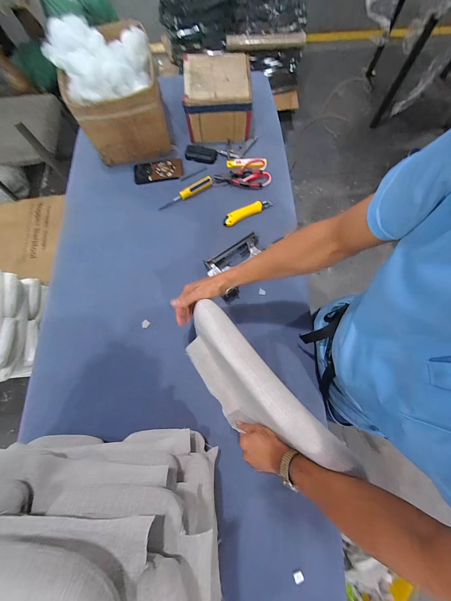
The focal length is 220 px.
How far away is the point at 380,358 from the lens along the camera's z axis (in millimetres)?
305

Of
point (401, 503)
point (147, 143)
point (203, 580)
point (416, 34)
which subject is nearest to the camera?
point (203, 580)

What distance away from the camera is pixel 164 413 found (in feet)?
1.757

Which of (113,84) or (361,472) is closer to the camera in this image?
(361,472)

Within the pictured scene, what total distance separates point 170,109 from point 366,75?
83.54 inches

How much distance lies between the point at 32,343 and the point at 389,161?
94.28 inches

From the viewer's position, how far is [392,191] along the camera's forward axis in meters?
0.248

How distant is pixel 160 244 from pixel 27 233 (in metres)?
1.319

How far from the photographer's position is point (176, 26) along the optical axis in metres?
1.431

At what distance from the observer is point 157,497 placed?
273 millimetres

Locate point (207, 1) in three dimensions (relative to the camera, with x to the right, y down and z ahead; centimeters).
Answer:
(-10.9, -182.5, 133.3)

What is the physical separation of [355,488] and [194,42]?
7.943 feet

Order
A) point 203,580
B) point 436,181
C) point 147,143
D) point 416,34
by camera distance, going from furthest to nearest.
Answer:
point 416,34
point 147,143
point 203,580
point 436,181

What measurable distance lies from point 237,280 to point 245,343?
0.133 meters

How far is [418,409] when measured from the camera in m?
0.239

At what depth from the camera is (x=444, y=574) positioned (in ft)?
0.728

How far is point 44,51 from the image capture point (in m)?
0.627

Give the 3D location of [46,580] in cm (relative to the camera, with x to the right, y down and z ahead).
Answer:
(-13.9, 21.7, 16.9)

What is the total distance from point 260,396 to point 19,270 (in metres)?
1.674

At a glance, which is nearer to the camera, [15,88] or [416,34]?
[416,34]

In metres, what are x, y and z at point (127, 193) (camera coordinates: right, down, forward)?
(-0.320, -0.350, 0.717)

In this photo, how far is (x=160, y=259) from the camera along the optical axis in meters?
0.662

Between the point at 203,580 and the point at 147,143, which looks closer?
the point at 203,580
